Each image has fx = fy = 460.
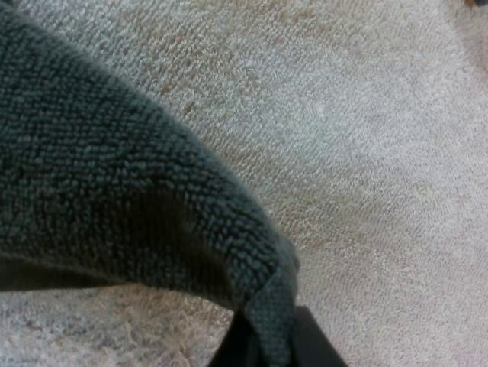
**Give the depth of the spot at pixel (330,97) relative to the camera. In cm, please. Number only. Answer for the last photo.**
24.2

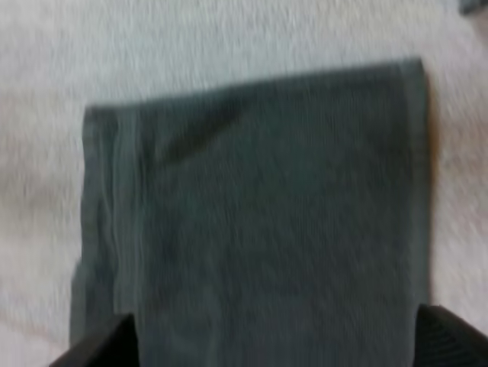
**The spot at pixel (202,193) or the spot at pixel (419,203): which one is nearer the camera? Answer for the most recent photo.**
spot at pixel (419,203)

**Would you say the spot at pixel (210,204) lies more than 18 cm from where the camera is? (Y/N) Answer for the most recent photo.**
Y

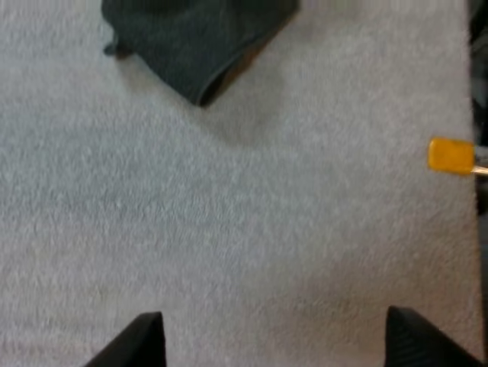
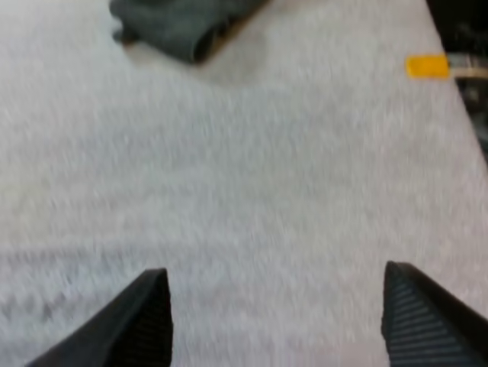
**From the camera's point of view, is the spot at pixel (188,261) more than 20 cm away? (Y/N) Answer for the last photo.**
Y

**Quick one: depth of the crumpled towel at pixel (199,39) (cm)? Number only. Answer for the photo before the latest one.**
36.6

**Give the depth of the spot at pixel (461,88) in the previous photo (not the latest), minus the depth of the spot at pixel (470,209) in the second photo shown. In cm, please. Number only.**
10.2

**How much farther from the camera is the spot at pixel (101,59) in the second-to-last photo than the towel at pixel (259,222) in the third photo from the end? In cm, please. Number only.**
5.2

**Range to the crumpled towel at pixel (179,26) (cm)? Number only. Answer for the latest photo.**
44.1

